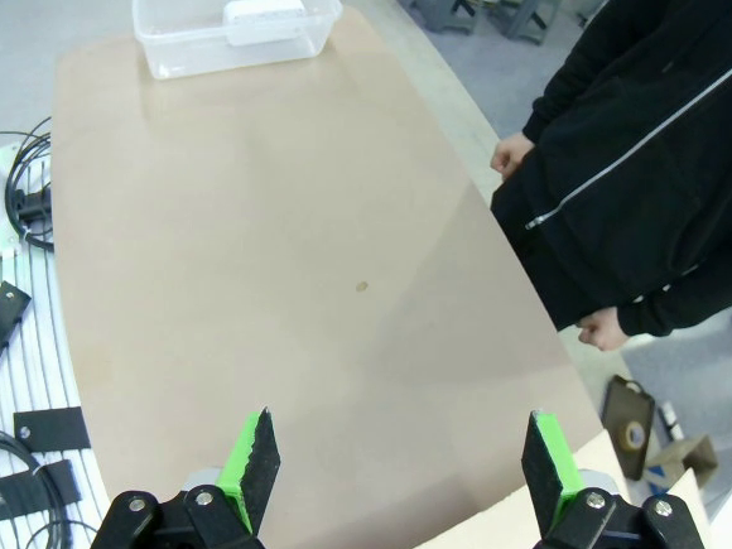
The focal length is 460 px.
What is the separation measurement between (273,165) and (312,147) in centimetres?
6.7

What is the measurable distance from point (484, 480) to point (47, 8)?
3000 mm

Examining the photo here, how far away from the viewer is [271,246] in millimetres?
553

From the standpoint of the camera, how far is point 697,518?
0.406 m

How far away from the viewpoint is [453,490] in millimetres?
472

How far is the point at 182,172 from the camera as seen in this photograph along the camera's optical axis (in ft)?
1.867

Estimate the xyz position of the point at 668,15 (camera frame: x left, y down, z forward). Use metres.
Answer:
(-0.393, -0.345, 0.437)

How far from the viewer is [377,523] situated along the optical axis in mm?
438

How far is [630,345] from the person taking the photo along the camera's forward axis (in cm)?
172.5

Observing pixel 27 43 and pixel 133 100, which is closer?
pixel 133 100

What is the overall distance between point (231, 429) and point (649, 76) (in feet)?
2.249

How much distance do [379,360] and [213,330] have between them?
0.629 feet

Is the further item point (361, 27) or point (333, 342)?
point (361, 27)

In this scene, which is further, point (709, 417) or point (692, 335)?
point (692, 335)

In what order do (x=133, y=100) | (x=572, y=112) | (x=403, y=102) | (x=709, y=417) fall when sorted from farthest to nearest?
(x=709, y=417)
(x=403, y=102)
(x=572, y=112)
(x=133, y=100)

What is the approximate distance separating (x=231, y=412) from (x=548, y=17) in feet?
10.898

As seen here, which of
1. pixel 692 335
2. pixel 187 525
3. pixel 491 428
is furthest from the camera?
pixel 692 335

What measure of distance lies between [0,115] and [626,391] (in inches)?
115.52

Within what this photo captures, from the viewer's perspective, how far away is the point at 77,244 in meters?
0.491

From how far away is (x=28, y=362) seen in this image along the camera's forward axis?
0.538m

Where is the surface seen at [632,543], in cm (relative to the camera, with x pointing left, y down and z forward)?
(-6.0, 6.0, 7.7)

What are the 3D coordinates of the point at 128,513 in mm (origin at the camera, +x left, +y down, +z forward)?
(54, 53, 83)

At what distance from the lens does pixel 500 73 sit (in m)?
2.374
